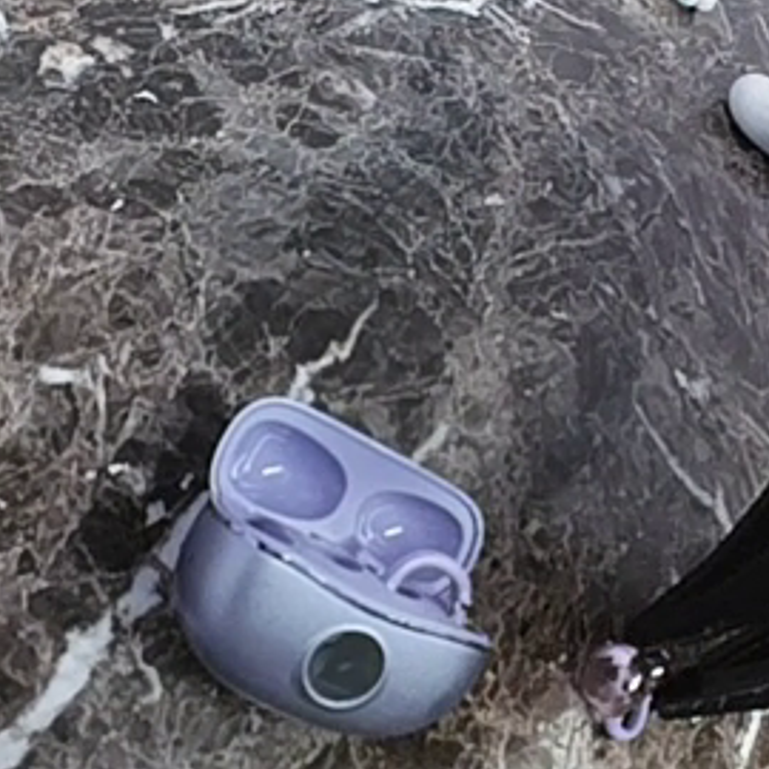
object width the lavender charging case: 62 mm.
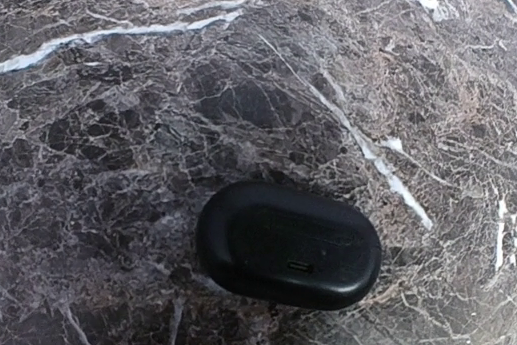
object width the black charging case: 37 mm.
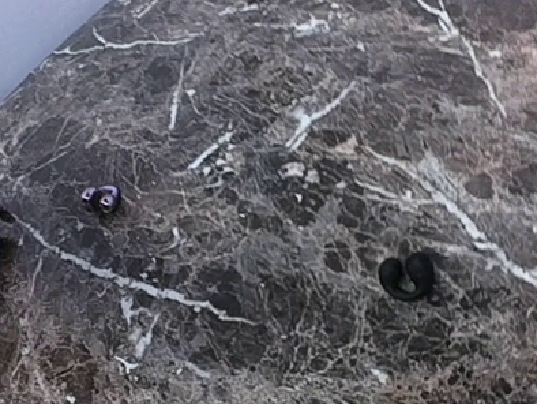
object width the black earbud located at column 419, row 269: 17 mm.
